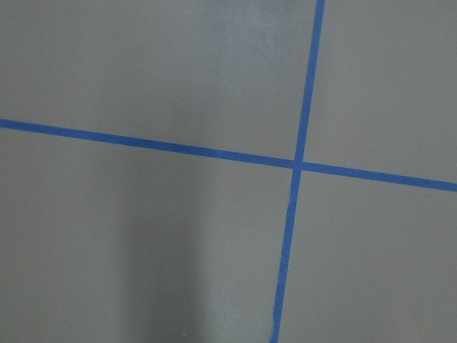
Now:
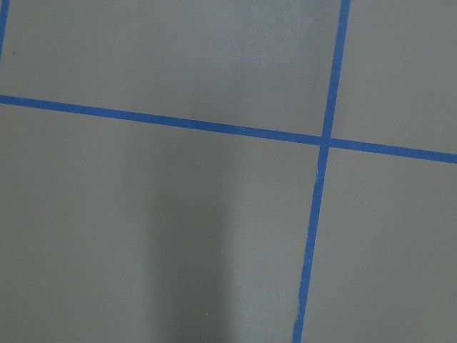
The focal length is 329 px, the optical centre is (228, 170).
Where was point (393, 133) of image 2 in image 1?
[360, 158]
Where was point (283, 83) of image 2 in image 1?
[257, 109]
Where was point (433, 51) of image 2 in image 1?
[396, 82]
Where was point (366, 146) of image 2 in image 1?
[336, 169]
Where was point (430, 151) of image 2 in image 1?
[394, 175]
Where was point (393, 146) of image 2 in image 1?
[361, 170]
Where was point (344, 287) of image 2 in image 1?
[316, 304]
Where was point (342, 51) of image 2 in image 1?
[313, 80]
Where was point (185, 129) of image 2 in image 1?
[162, 152]
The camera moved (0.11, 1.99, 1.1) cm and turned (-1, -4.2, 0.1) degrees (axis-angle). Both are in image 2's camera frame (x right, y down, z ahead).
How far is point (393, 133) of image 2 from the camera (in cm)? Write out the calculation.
In image 1: (360, 158)
Lens distortion: small
Corrected for the turn = (360, 158) rotated by (1, 4.2, -0.1) degrees = (389, 151)
Parallax in y = 151 - 133 = 18 px
Pixels from centre = 151 - 170 = -19 px
Depth = (focal length * move down - pixels from centre * move ahead) / parallax = (329 * 1.99 - (-19) * 1.1) / 18 = (654.71 - (-20.9)) / 18 = 675.61 / 18 = 37.5 cm
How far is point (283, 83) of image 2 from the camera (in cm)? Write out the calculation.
In image 1: (257, 109)
Lens distortion: small
Corrected for the turn = (257, 109) rotated by (1, 4.2, -0.1) degrees = (282, 102)
Parallax in y = 102 - 83 = 19 px
Pixels from centre = 102 - 170 = -68 px
Depth = (focal length * move down - pixels from centre * move ahead) / parallax = (329 * 1.99 - (-68) * 1.1) / 19 = (654.71 - (-74.8)) / 19 = 729.51 / 19 = 38.4 cm
